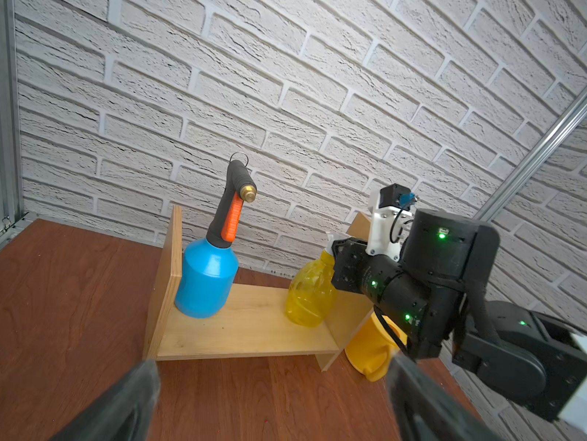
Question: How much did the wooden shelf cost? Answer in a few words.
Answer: Can't tell from the photo.

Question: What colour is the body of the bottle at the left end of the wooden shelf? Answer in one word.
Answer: Blue

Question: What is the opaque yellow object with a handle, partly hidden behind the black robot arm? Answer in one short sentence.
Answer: It is a mug.

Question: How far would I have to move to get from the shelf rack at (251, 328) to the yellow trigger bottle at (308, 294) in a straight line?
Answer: Roughly 0.117 m in a straight line.

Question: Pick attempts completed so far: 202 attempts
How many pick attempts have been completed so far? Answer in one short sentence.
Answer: 202 attempts have been completed so far.

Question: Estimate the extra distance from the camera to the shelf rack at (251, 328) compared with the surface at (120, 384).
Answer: About 0.367 m.

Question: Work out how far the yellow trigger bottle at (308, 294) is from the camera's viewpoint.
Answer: The yellow trigger bottle at (308, 294) sits about 0.438 m away.

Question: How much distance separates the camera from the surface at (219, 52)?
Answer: Roughly 0.464 m from the viewpoint.

